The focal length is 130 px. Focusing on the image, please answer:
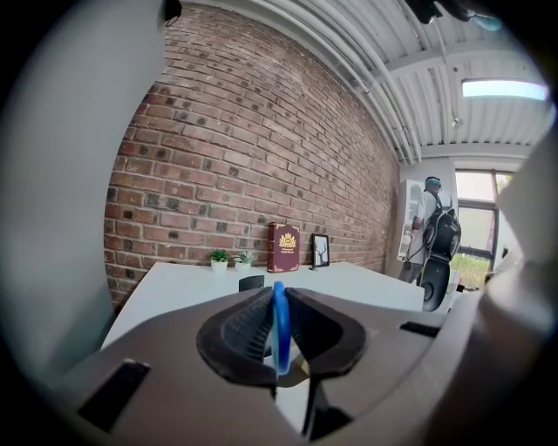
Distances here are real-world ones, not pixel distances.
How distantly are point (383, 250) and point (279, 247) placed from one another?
1995mm

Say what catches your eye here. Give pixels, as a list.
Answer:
- backpack (436,231)

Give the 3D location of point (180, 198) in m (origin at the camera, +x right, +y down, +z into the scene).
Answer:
(-0.371, -0.094, 0.429)

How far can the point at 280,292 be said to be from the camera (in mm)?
101

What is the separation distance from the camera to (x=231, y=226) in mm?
545

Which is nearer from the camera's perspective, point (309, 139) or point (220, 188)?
point (220, 188)

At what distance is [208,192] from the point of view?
0.48 meters

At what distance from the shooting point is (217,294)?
330 mm

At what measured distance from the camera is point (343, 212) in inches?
38.08

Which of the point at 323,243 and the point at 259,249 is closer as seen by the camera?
the point at 259,249

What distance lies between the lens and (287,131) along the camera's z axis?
635mm

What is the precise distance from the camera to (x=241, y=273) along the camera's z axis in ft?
1.64

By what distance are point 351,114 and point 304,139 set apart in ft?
2.79

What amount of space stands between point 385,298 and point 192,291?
727mm

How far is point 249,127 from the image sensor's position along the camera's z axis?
1.736 ft

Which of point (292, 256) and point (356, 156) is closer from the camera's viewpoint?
point (292, 256)

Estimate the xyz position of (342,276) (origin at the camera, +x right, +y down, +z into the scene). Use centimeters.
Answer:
(35.2, 29.9, 66.3)

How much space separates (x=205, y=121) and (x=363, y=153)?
1.37 m
